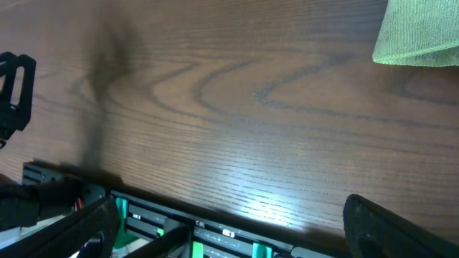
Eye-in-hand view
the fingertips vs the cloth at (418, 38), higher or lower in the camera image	lower
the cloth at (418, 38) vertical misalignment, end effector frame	up 2.3 inches
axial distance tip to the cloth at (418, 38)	5.3 inches
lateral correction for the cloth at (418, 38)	right 6.2 inches
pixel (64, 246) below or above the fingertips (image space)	below
